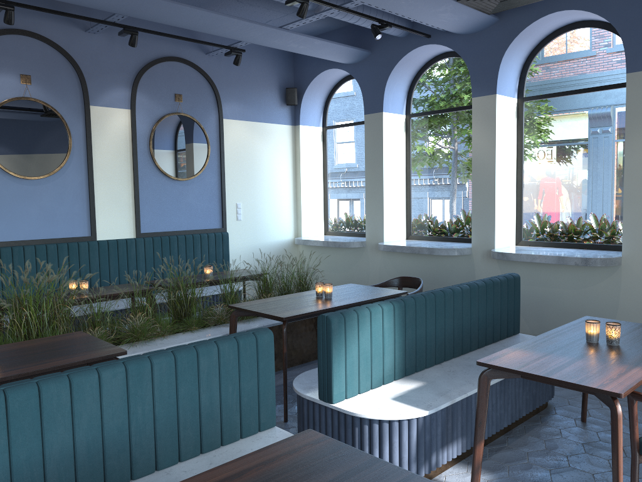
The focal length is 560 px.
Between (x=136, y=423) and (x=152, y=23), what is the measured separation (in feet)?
18.9

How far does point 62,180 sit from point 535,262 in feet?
17.0

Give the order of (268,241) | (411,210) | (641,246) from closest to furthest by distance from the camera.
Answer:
1. (641,246)
2. (411,210)
3. (268,241)

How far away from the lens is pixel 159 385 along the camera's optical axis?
2.36 m

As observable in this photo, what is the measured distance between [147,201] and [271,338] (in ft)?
15.0

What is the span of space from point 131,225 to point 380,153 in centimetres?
325

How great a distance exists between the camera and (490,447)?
3.54 m

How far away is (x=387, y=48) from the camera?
7.04m

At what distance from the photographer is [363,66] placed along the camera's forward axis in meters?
7.34

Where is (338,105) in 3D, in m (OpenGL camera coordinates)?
(0.26, 2.04, -8.41)

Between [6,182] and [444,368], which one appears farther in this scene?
[6,182]

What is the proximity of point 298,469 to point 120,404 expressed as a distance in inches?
34.9

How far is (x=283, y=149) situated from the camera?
8262 millimetres

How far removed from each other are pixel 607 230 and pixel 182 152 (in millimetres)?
5035

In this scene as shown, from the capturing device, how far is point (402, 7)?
526cm

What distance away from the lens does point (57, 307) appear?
4034 millimetres

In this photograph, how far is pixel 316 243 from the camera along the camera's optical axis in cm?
780

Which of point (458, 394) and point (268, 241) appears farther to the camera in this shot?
point (268, 241)

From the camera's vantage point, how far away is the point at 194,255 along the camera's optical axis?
7.22 meters

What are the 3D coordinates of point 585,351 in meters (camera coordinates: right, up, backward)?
(1.43, -0.59, -3.00)

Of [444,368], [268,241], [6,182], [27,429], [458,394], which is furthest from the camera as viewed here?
[268,241]

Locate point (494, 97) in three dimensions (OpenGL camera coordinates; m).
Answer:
(1.88, 1.56, -6.04)

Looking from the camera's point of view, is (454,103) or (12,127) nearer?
(12,127)
